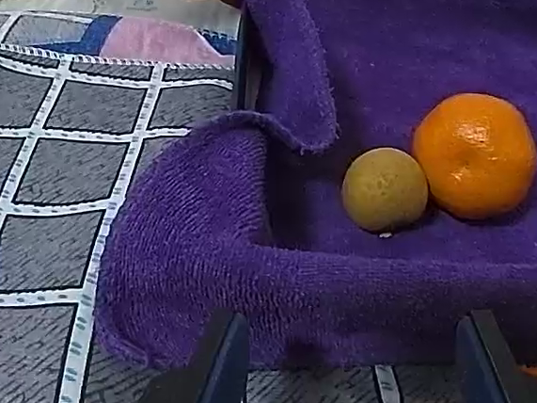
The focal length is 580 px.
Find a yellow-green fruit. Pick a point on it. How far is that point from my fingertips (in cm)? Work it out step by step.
Where the fingertips would meet: pixel (349, 328), depth: about 13.1 cm
Yellow-green fruit: pixel (385, 192), depth: about 18.1 cm
Forward = object depth - fingertip depth = 18.1 - 13.1 = 5.0 cm
Right of the fingertips: about 1.1 cm
Down from the fingertips: about -3.0 cm
Distance = sqrt(forward^2 + right^2 + down^2) = sqrt(5.0^2 + 1.1^2 + (-3.0)^2) = 5.9 cm
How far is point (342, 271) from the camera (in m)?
0.14
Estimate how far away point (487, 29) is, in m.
0.31
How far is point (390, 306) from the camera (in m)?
0.14
